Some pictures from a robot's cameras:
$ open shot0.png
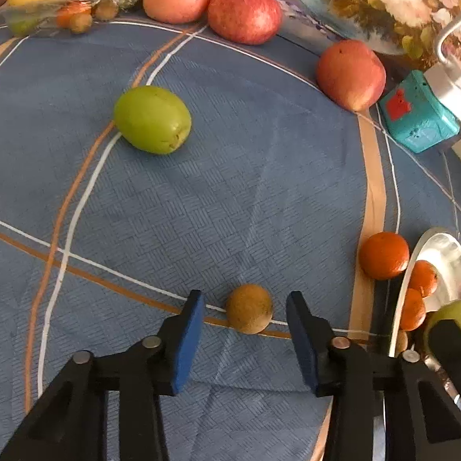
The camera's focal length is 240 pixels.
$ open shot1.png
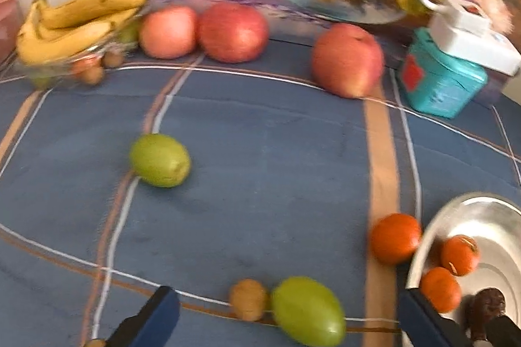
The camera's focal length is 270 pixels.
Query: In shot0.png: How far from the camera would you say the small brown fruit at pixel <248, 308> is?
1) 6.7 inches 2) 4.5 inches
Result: 2
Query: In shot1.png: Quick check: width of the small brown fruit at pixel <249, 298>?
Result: 0.9 inches
